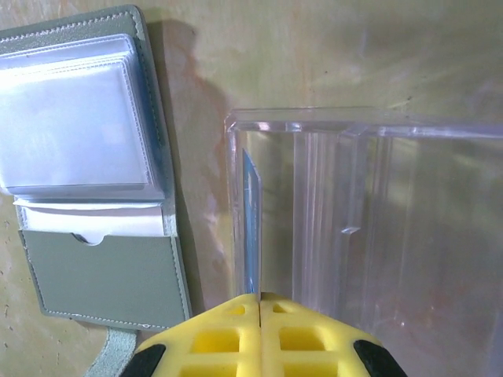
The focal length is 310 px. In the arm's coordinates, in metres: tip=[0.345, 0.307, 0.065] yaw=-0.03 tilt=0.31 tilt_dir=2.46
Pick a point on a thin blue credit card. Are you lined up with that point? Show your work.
Thin blue credit card: at (251, 228)
Going straight down, the gripper lands at: (285, 242)
Error right in the picture ≈ -0.014 m
Error up in the picture ≈ 0.008 m
Picture right, in the arm's axes = (cos(yaw), sin(yaw)) = (cos(-0.03), sin(-0.03)) = (1.000, -0.030)
Picture up, in the arm's axes = (-sin(yaw), cos(yaw)) = (0.030, 1.000)
Move = error right · picture right + error up · picture up = -0.014 · (1.000, -0.030) + 0.008 · (0.030, 1.000) = (-0.014, 0.008) m
Target = tip + move = (0.345, 0.307) + (-0.014, 0.008) = (0.331, 0.315) m
Length of the move = √((-0.014)² + 0.008²) = 0.016 m
Lined up (within 0.02 m)? 0.016 < 0.02, so yes
